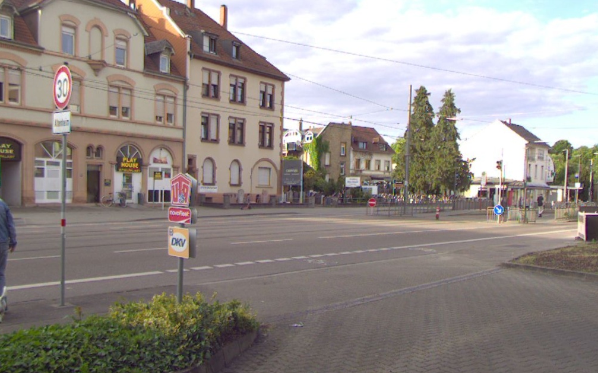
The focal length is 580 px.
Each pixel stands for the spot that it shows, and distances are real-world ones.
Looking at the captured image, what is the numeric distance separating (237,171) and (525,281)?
130 ft

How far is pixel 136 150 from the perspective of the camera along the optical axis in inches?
1621

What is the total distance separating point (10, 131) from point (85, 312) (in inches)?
1176

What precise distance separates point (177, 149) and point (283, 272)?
1305 inches

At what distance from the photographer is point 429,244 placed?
19716 millimetres

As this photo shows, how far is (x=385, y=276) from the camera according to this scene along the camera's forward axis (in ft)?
39.2

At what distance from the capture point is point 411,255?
16.3 metres

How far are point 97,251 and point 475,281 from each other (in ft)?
29.0

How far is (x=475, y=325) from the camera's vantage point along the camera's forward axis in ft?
24.9

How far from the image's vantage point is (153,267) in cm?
1226

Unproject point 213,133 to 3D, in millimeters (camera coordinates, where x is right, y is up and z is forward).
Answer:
(-7001, 4163, 47407)

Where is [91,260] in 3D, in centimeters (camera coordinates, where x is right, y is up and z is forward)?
(-466, -159, 1276)

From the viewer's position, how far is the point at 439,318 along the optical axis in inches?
311

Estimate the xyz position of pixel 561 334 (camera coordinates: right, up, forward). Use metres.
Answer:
(3.07, -1.68, 7.03)

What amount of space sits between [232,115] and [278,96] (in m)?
6.41

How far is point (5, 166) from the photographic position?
35316mm

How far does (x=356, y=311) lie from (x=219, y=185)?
40.1m

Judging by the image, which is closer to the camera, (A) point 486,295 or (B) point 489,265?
(A) point 486,295

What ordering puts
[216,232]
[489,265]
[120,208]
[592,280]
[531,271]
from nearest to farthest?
[592,280]
[531,271]
[489,265]
[216,232]
[120,208]

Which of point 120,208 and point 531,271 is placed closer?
point 531,271

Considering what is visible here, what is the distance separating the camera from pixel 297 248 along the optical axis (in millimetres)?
16738

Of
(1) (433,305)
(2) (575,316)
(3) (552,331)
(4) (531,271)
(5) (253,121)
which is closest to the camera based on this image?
(3) (552,331)
